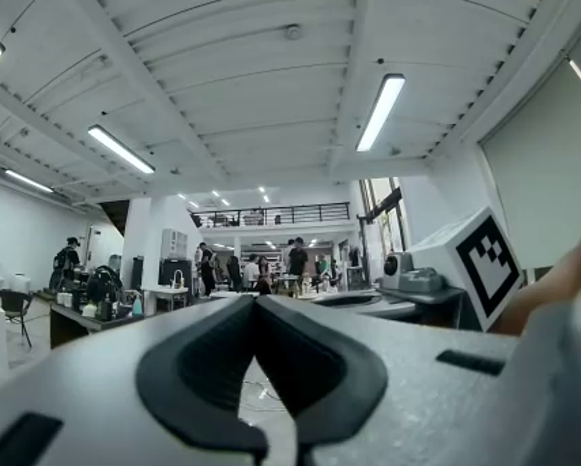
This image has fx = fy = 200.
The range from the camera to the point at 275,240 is 5.04 metres.
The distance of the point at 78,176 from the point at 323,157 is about 4.92 metres.
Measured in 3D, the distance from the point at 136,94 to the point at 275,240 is 4.12 metres.
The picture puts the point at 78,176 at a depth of 2.75 metres.
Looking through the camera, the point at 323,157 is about 3.26 metres away.
